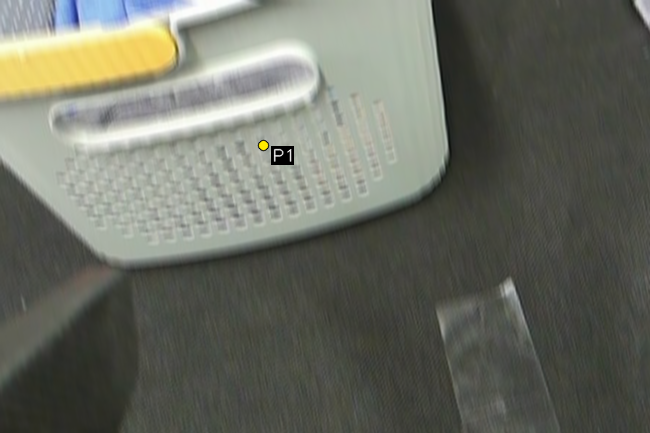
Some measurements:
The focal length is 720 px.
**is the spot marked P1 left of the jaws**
Yes

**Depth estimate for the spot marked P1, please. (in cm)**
The depth is 37.1 centimetres.

